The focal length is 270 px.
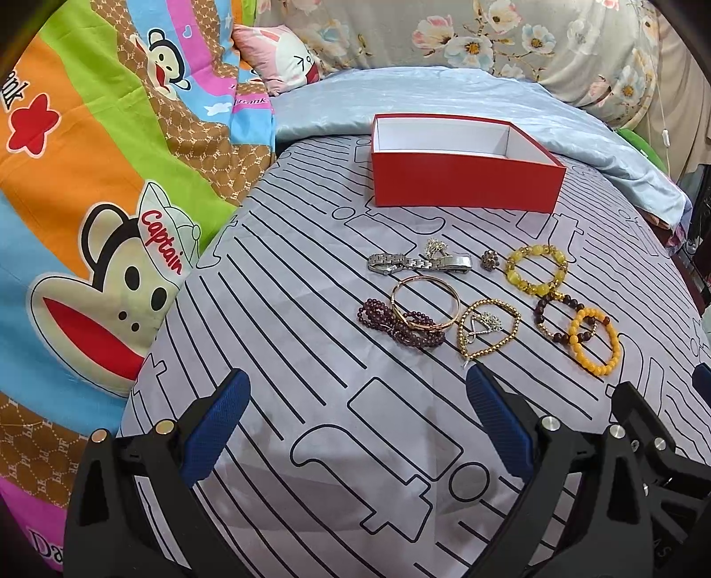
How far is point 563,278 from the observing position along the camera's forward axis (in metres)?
0.204

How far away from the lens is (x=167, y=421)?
0.065 meters

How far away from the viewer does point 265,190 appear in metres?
0.352

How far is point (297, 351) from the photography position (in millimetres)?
194

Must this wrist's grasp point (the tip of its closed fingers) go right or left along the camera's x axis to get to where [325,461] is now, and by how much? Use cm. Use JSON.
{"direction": "left", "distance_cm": 1.8}

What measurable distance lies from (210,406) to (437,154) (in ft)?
0.887

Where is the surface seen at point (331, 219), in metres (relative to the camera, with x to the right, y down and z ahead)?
(-0.026, -0.075, 0.290)

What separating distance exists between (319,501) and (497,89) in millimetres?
1164

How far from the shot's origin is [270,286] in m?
0.236

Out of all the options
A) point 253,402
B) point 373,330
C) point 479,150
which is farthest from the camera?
point 479,150

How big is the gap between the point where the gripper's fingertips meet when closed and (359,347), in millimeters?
62

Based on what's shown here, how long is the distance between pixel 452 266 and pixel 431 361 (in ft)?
0.288

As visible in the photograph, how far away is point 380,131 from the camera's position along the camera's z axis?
1.266ft

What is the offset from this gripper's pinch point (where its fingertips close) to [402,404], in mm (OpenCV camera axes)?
(30, 39, 31)

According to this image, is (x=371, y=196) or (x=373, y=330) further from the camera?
(x=371, y=196)

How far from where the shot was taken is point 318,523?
114mm

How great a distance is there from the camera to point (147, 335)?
0.697ft

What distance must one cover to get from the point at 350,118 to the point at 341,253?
34.6 cm

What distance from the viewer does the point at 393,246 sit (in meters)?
0.256

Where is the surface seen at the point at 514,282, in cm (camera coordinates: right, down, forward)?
(13.9, -0.6, 21.1)

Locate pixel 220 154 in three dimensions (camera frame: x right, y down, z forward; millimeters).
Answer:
(-247, -245, 411)

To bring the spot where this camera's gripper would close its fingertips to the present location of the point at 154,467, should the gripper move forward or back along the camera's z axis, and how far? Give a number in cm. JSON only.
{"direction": "back", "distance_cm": 8.6}

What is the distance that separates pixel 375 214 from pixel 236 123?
0.415 meters

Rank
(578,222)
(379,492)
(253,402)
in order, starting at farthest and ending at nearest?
(578,222)
(253,402)
(379,492)

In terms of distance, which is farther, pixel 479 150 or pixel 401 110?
pixel 401 110

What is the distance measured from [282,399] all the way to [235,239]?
0.628ft

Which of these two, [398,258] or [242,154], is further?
[242,154]
